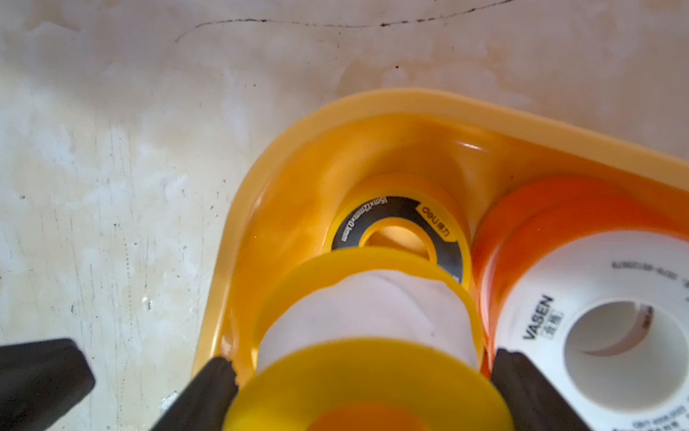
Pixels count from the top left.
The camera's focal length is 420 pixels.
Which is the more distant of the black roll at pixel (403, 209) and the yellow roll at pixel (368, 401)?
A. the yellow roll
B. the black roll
B
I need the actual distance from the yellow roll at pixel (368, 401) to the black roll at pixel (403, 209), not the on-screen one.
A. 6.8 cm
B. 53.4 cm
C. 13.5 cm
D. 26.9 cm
A
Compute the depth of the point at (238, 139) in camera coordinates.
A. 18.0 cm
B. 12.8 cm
A
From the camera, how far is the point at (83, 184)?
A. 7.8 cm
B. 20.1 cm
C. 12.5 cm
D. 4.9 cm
B
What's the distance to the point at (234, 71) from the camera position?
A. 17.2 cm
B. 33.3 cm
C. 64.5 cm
A
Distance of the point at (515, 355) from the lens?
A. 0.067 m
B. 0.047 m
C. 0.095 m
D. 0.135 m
C
